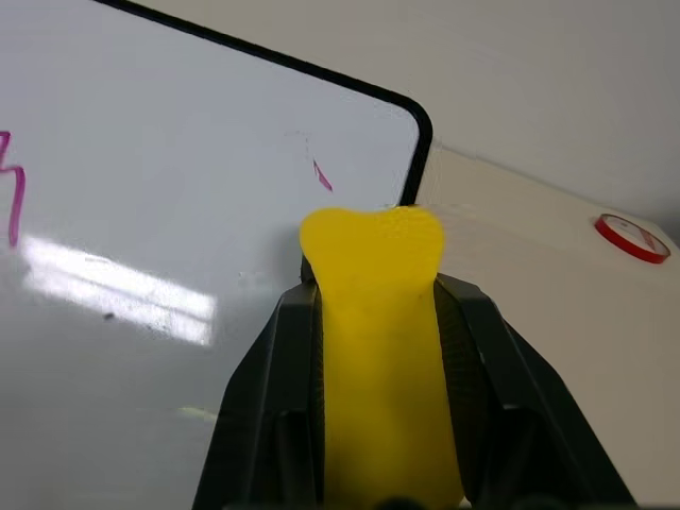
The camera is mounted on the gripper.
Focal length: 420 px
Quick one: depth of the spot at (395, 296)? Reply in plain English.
Depth: 0.097 meters.
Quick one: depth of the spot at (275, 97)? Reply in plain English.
Depth: 0.148 meters.
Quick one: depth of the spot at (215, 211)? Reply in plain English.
Depth: 0.131 meters.
